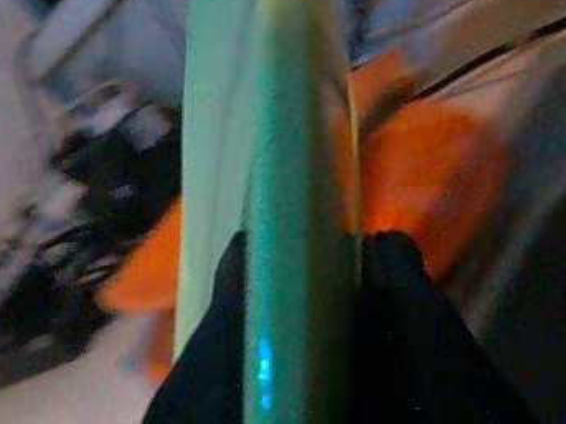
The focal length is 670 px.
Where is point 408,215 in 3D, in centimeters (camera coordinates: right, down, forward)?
(6.0, 0.2, 31.9)

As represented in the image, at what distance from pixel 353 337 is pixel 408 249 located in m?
0.017

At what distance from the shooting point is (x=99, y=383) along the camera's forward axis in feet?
1.462

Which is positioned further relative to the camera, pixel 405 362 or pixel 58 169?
pixel 58 169

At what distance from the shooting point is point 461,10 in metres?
0.432

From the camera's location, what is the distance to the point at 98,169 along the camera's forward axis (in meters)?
0.659

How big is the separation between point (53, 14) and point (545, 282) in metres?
0.622

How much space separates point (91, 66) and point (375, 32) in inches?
16.10

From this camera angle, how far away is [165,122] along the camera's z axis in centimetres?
67.3

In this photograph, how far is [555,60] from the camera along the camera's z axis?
1.192 ft

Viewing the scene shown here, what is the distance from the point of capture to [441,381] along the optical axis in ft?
0.219

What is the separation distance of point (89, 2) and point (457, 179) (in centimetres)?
48.3

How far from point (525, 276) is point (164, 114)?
48.5 cm

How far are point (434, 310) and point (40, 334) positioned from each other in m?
0.515

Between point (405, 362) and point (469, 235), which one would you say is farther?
point (469, 235)

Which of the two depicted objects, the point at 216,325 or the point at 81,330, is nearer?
the point at 216,325

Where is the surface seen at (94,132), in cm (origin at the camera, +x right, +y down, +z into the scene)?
(-19.3, -8.0, 66.6)

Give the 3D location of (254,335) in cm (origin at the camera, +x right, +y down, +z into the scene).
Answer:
(-0.3, 1.2, 6.4)

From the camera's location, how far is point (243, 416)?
6.4 cm

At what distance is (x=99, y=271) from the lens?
600mm

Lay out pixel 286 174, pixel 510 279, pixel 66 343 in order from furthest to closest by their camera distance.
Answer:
pixel 66 343
pixel 510 279
pixel 286 174

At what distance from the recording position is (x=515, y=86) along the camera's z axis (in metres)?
0.371

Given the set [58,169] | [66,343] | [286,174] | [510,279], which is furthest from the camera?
[58,169]
